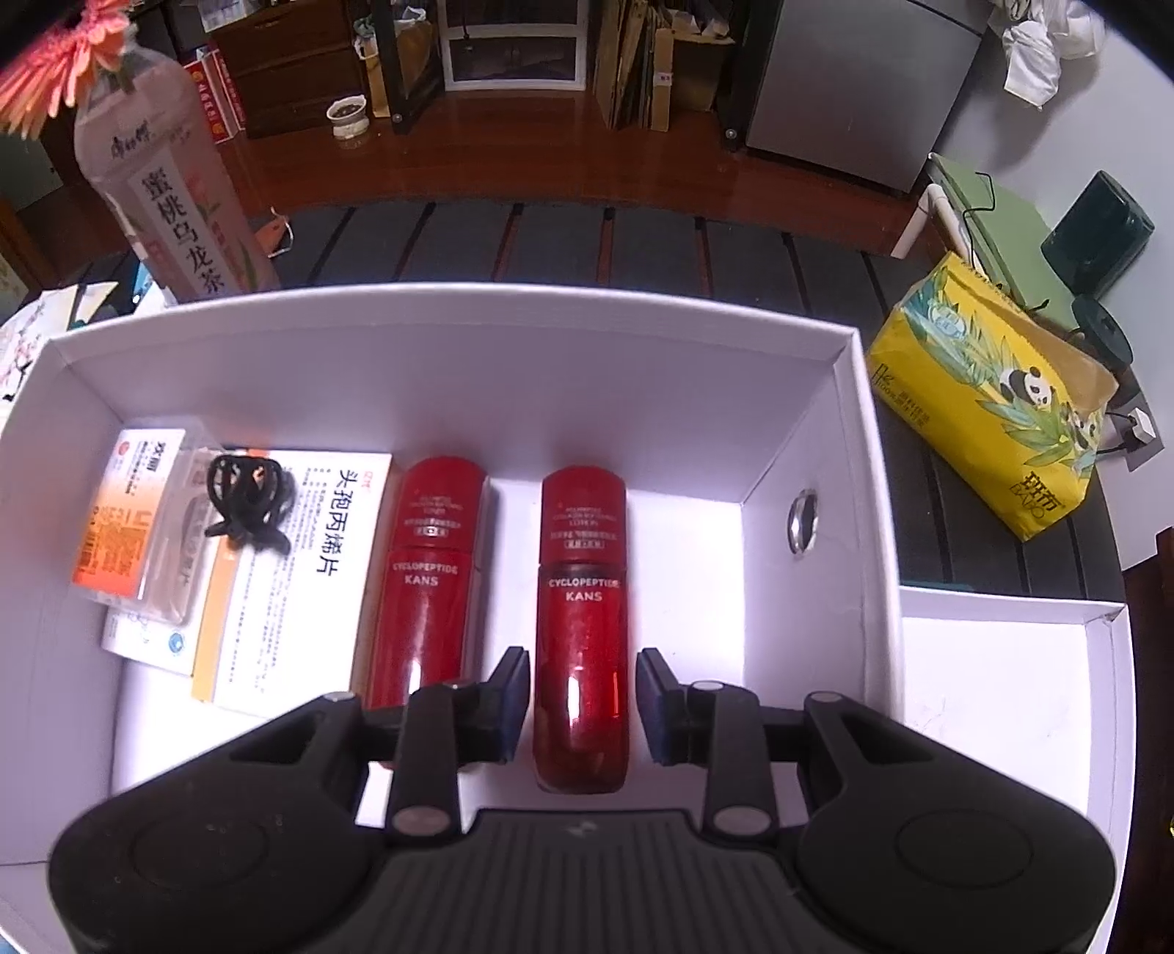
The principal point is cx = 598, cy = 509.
Query: What is the position of the red bottle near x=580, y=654 in mm, measured from the camera along the axes x right, y down, z forward?
Result: (-1, 39, 174)
Query: Give me the signed offset of the yellow panda tissue pack from the camera along each of the axes x right, y down, z forward, in mm.
Result: (198, -63, 194)
